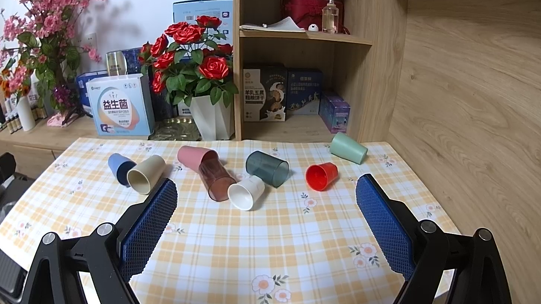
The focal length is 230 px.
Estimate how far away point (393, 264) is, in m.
0.065
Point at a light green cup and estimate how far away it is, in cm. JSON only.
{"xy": [343, 146], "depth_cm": 66.7}
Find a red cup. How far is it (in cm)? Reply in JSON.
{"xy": [318, 175], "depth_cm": 58.0}
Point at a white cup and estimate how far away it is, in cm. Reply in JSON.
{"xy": [244, 193], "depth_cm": 50.0}
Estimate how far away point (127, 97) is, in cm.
77.4
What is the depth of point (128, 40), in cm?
95.8
